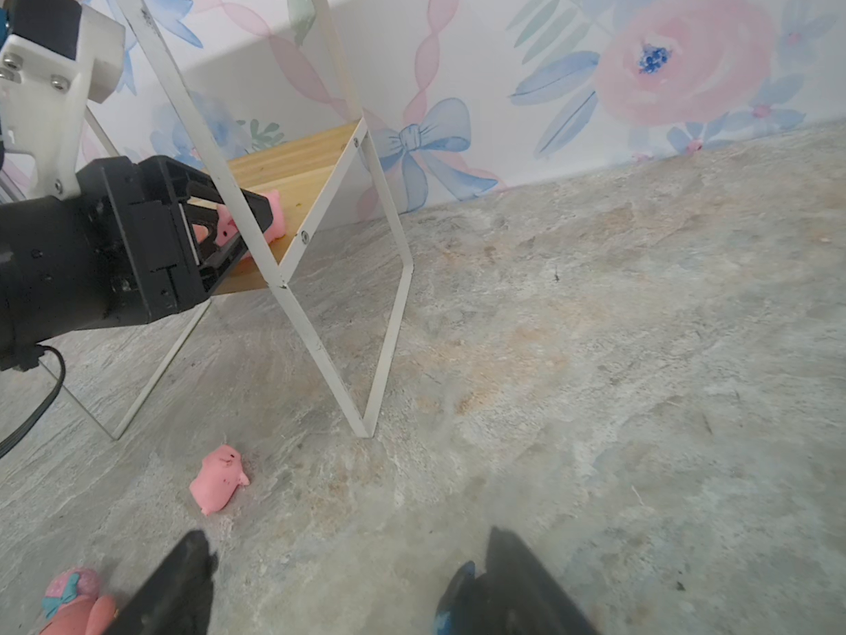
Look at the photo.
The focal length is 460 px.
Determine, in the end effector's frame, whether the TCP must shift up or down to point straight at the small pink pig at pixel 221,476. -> down
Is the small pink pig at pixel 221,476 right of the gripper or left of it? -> left
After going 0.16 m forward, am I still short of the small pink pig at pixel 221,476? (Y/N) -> Y
